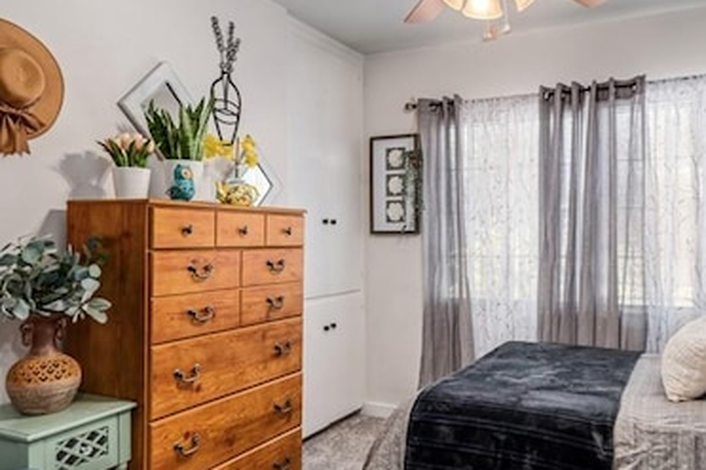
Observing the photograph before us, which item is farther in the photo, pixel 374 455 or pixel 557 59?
pixel 557 59

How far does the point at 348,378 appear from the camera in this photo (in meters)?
4.13

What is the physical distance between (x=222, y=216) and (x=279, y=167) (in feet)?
3.83

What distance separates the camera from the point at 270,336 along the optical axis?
2.61 metres

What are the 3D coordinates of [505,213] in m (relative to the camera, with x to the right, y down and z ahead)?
(1.01, -0.14, 3.70)

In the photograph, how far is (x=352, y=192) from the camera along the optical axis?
4201 millimetres

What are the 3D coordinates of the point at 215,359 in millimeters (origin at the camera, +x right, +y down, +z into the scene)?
(-520, 490, 2327)

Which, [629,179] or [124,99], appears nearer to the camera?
[124,99]

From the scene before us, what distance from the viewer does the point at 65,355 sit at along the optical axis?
2.13 metres

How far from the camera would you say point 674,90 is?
10.4ft

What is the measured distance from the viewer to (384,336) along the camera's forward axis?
421 cm

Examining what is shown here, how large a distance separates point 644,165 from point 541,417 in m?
1.90

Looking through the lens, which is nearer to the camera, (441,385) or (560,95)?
(441,385)

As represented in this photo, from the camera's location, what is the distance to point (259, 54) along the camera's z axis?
3.38m

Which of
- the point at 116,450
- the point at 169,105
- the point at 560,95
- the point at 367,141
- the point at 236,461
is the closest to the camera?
the point at 116,450

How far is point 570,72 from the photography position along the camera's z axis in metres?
3.53

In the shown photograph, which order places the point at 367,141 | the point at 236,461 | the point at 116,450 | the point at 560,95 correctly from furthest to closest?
the point at 367,141
the point at 560,95
the point at 236,461
the point at 116,450

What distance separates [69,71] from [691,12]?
10.4 feet

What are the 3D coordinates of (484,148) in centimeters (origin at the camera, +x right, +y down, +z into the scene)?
(89, -57, 379)

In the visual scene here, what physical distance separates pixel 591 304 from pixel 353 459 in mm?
1698

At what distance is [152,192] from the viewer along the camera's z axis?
259 centimetres

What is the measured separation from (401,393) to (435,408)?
1968 mm

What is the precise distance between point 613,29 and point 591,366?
207 cm
